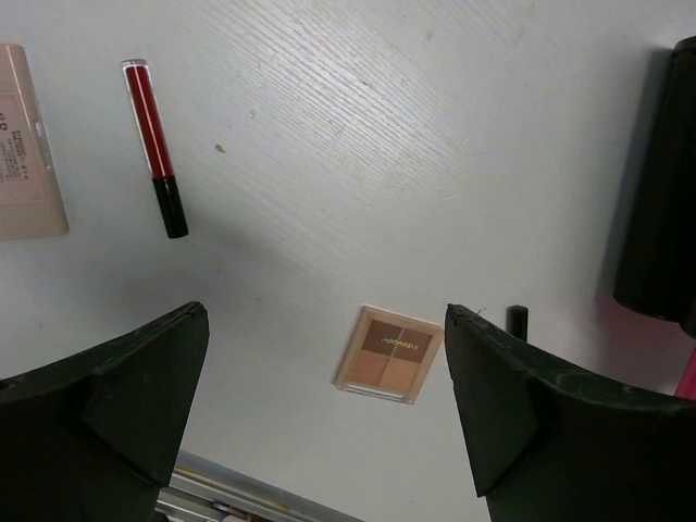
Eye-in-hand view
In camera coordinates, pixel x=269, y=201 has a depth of 284 mm.
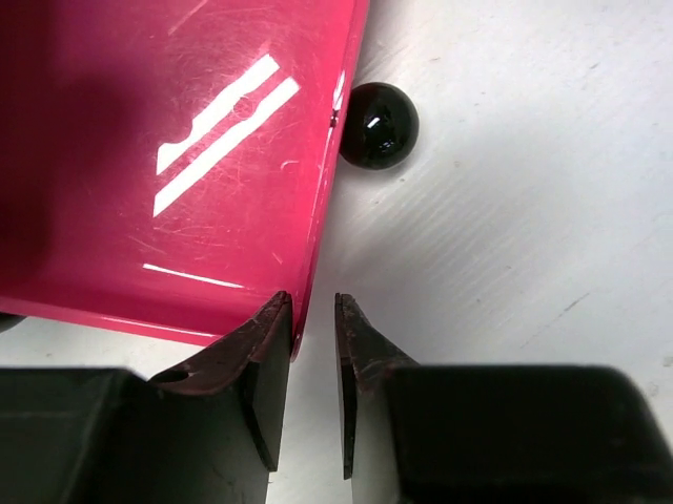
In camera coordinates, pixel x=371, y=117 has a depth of 142 mm.
